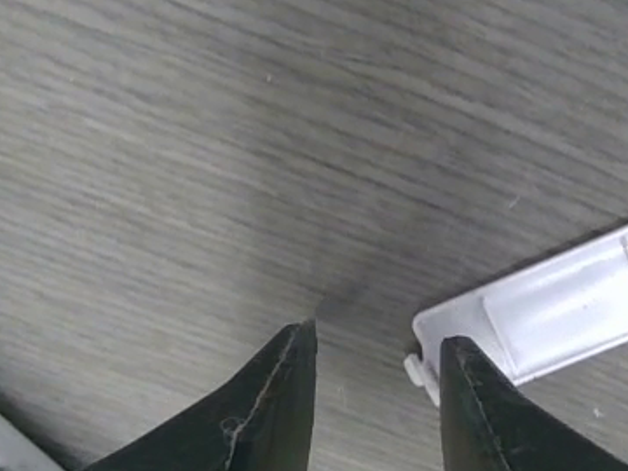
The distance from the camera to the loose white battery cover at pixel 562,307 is 5.8 inches.
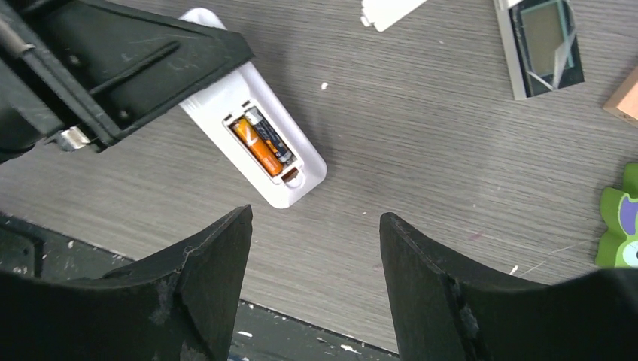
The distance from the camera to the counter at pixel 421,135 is 8.8 inches.
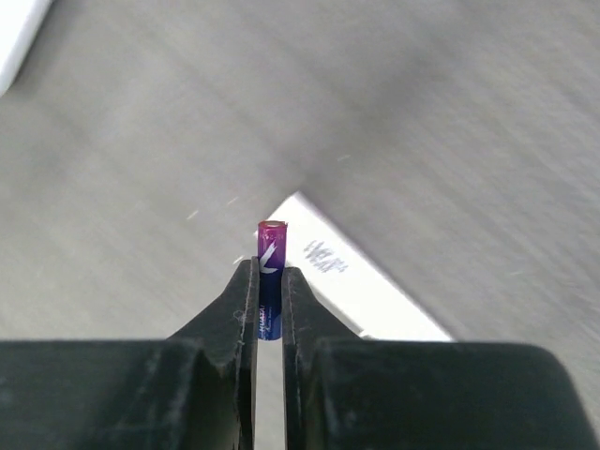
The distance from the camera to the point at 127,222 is 8.7 inches.
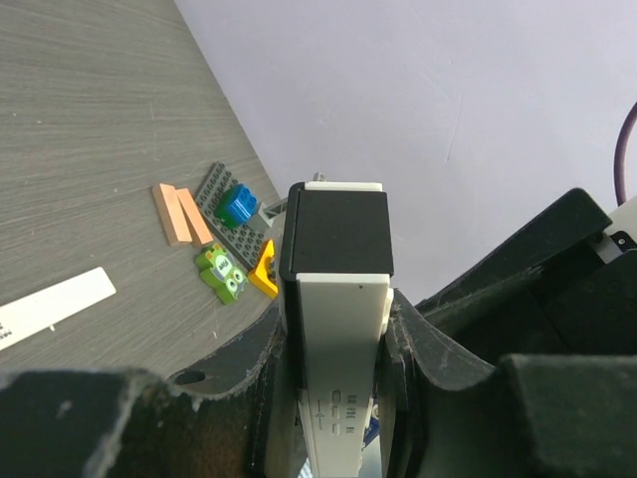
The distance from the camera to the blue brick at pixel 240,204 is 23.8 inches.
